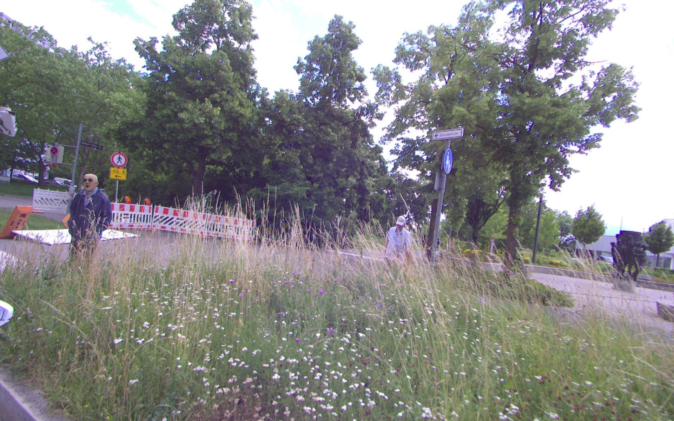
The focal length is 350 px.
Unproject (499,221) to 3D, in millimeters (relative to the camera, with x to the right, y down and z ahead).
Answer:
(20455, 255, 44034)

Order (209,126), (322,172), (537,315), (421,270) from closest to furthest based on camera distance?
(421,270), (537,315), (209,126), (322,172)

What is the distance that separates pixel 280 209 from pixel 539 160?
11.1 m

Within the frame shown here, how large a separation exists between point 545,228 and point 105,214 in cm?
4690

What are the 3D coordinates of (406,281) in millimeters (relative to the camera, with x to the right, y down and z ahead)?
(922, 799, 4695)

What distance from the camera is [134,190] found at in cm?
1806

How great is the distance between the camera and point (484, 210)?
26.8 metres

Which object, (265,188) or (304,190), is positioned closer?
(304,190)

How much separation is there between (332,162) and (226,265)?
10.3m

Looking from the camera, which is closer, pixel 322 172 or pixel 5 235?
pixel 5 235

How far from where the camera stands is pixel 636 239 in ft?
64.8

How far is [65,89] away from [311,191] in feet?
81.8

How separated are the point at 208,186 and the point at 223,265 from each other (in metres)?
11.5

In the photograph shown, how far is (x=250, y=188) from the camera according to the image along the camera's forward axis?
17524 mm

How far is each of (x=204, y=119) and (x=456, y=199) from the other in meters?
11.7

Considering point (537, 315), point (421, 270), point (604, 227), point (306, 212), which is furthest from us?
point (604, 227)

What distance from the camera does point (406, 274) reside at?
454 cm

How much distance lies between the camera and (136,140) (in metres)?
15.2

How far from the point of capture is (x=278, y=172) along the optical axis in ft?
59.4

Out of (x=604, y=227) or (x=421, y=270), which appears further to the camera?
(x=604, y=227)

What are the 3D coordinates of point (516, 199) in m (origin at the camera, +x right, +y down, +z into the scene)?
(5.89, -0.65, 11.43)

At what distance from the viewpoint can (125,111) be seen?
15234mm

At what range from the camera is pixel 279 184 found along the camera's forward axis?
17023 mm
